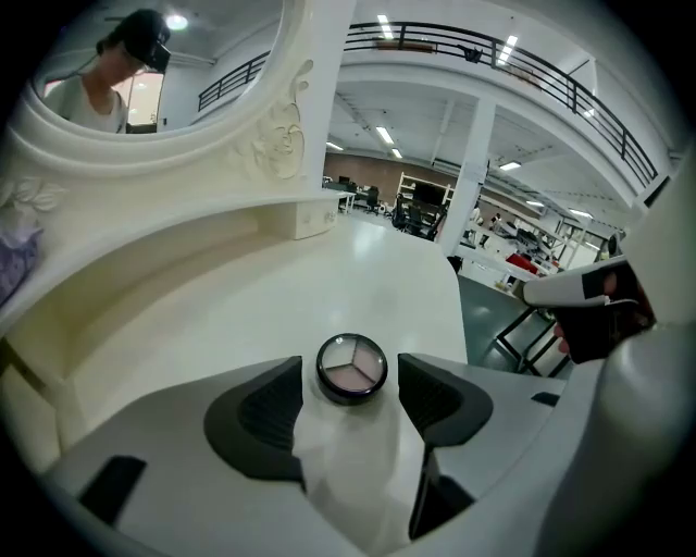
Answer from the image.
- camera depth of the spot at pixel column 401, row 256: 32.2 cm.
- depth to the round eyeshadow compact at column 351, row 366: 9.9 cm.
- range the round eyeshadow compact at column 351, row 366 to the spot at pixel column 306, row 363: 3.8 cm.
